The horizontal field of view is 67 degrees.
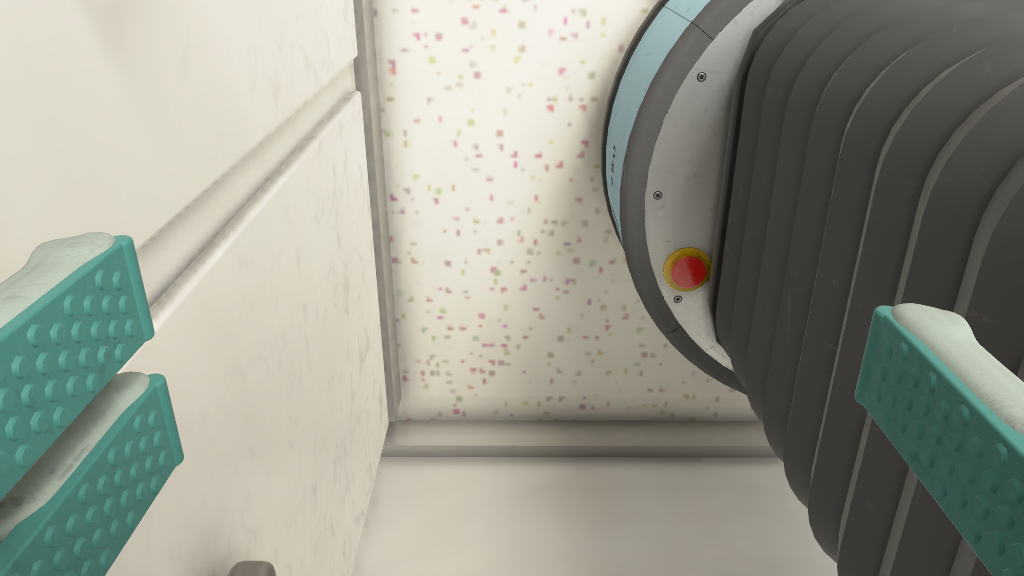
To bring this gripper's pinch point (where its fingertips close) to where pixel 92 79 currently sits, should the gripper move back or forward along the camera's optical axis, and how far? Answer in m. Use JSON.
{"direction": "forward", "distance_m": 0.167}

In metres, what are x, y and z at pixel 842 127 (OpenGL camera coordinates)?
(0.207, 0.101, -0.481)

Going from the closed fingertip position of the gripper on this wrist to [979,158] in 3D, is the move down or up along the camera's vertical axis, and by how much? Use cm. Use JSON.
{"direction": "up", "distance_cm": 6.9}

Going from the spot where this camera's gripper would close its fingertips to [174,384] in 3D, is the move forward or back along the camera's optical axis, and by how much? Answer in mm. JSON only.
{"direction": "forward", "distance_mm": 240}

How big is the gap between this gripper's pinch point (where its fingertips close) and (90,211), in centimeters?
23.7

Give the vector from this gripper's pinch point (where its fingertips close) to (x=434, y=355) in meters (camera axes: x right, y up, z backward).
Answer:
(-0.109, -0.084, -0.946)

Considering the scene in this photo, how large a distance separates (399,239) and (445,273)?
0.249 ft

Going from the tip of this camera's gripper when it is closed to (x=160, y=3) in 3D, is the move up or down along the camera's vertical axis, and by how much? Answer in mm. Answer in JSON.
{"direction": "up", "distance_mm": 143}

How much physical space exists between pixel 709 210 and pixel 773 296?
0.15 meters

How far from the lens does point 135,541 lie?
1.096ft

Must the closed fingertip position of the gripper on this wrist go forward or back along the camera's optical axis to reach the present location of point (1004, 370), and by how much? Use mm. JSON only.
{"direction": "back", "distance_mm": 22}

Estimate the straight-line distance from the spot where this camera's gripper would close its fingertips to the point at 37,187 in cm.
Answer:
21.6

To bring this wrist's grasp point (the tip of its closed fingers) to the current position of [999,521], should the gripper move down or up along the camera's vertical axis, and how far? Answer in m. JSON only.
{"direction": "down", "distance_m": 0.018}

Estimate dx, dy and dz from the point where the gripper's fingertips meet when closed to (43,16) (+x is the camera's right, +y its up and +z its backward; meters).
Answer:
(-0.164, 0.106, -0.136)

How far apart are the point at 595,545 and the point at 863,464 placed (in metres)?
0.55

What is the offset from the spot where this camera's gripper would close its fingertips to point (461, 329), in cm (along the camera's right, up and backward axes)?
(-7.0, -4.6, -92.8)

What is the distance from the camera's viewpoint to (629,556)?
91.3cm

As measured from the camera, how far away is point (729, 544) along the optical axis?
93.1 centimetres

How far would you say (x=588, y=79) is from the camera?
91.2 centimetres

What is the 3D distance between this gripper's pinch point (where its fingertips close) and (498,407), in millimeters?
997
